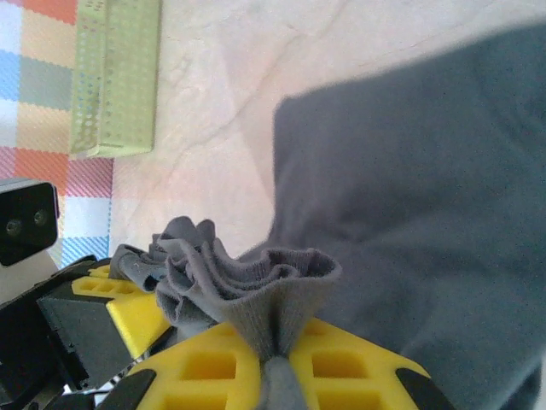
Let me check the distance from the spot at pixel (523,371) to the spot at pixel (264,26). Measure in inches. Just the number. 12.9
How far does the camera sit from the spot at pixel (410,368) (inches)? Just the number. 2.5
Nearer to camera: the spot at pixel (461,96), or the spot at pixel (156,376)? spot at pixel (156,376)
